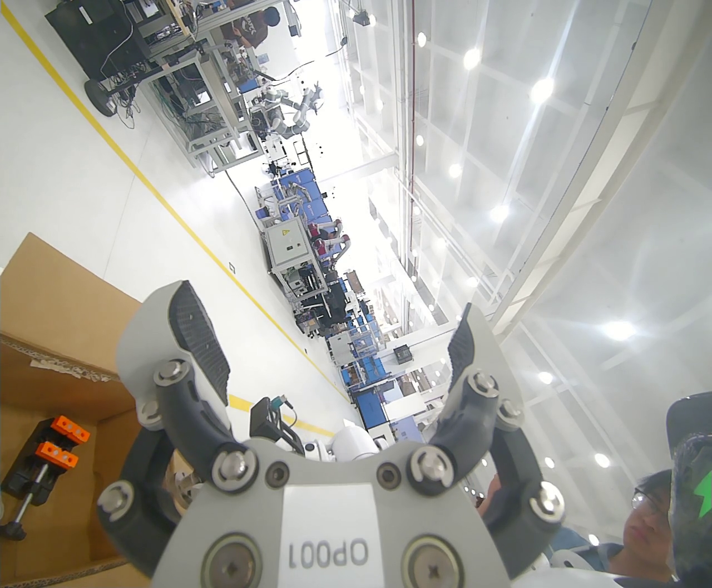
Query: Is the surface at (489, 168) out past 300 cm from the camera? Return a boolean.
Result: True
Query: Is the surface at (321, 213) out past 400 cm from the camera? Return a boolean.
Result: True
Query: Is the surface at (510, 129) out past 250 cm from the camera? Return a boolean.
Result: True
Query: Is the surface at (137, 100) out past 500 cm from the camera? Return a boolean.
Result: False
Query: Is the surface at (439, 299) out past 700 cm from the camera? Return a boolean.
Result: True
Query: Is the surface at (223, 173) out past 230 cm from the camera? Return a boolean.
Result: True
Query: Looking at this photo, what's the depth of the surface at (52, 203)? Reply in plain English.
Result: About 117 cm.
